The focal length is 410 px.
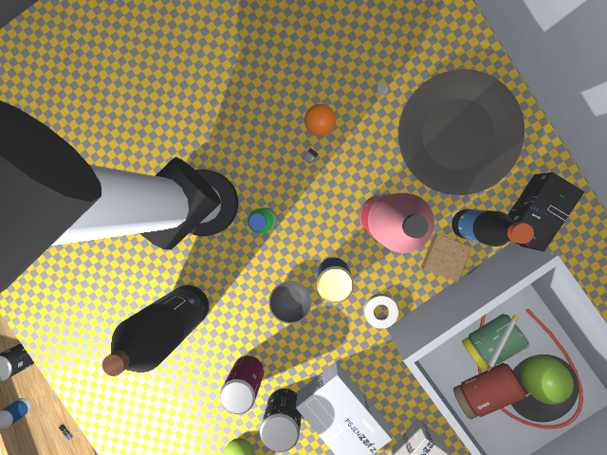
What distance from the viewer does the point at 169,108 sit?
0.832 m

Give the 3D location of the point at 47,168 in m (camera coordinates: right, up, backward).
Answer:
(-0.177, 0.041, -0.282)

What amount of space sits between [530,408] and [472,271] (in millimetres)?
305

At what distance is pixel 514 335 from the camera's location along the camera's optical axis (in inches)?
29.40

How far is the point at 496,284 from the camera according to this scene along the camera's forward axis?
2.291 feet

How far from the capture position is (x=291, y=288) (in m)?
0.843

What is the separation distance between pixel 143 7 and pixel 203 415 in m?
0.856

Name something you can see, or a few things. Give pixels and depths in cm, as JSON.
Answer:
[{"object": "bottle", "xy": [397, 221], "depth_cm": 54.9}, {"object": "can", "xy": [281, 421], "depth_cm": 75.3}, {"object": "box", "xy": [342, 413], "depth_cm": 78.8}]

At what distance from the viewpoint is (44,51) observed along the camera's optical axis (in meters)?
0.836

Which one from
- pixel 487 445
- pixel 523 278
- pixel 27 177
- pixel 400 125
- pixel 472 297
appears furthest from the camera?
pixel 487 445

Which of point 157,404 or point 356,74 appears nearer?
point 356,74

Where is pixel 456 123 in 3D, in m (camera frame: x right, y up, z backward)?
(0.302, 0.205, -0.805)

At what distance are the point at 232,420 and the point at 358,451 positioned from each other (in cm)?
27.2

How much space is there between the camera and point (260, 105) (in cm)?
82.4

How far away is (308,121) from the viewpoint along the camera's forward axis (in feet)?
2.539

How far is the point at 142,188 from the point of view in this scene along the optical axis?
1.539ft

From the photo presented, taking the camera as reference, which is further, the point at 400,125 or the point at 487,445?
the point at 487,445

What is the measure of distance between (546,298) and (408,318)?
266 millimetres
